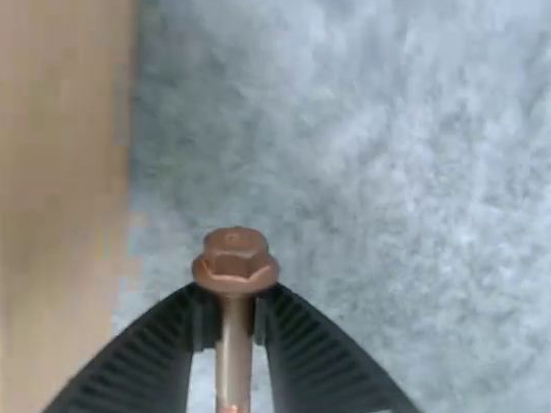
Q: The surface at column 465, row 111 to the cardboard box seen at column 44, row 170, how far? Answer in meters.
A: 0.115 m
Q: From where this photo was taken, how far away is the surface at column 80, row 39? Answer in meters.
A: 0.113 m
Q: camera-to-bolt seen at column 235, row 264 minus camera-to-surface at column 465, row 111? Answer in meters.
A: -0.024 m
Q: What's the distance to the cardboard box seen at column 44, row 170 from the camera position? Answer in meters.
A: 0.109 m
